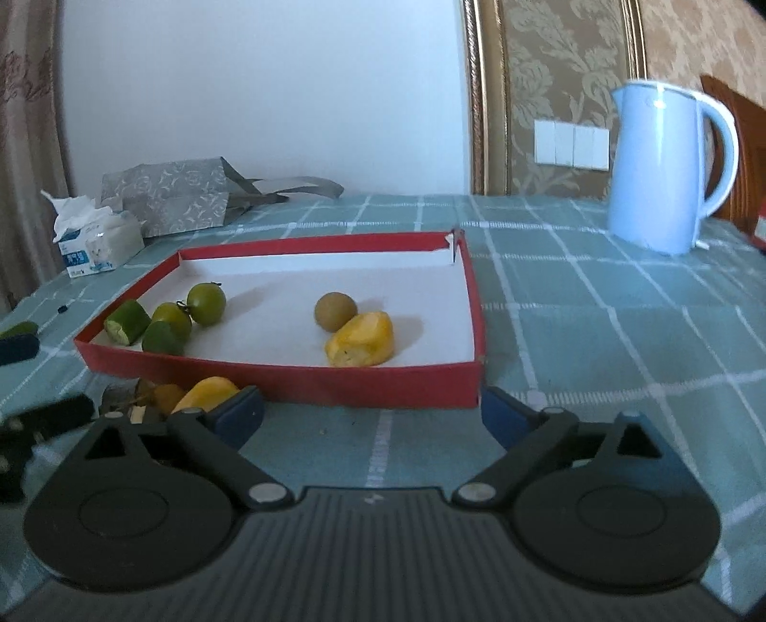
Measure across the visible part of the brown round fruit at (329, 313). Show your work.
Real span ≈ 3.2 cm
Edges: (317, 324), (349, 296)
Apparent span = sqrt((349 - 317)^2 + (324 - 296)^2) = 43 px
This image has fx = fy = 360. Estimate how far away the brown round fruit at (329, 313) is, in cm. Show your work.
Depth = focal length * real span / apparent span = 360 * 3.2 / 43 = 26.8 cm
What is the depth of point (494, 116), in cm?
59.4
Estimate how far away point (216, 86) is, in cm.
70.9
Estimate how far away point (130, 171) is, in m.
0.526
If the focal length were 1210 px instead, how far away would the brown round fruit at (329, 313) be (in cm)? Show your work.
Depth = focal length * real span / apparent span = 1210 * 3.2 / 43 = 90.0 cm
